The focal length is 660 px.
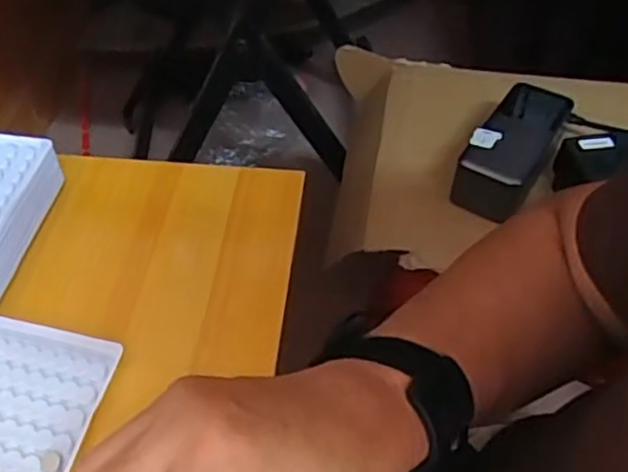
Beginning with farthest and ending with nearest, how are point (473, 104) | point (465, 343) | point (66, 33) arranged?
point (66, 33)
point (473, 104)
point (465, 343)

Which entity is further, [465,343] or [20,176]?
[20,176]

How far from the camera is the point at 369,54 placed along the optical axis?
29.00 inches

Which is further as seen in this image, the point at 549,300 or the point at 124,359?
the point at 124,359

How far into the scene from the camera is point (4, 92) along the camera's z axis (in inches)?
42.98

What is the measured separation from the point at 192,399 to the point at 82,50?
1269 mm

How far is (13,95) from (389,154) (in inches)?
31.25

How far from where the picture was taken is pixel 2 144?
0.467m

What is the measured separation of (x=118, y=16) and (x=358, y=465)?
1233mm

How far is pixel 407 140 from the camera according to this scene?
64.9 cm

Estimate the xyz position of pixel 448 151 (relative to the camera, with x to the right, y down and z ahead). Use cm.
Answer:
(12.6, -8.1, 63.8)

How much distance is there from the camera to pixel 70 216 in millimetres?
460

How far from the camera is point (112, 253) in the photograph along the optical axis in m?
0.442

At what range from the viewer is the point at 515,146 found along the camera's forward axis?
0.564 m

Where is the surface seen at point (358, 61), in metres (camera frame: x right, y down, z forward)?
(0.051, -0.199, 0.749)

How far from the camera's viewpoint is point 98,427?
1.235 ft

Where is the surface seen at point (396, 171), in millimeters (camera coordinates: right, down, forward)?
(74, -60, 617)

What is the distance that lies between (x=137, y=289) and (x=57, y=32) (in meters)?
1.031

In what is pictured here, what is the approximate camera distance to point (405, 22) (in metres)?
1.642

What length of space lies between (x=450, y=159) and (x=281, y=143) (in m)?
0.652

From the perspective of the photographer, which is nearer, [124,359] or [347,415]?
[347,415]

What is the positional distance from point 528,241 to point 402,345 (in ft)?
0.409

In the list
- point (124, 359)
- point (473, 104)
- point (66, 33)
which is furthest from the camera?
point (66, 33)
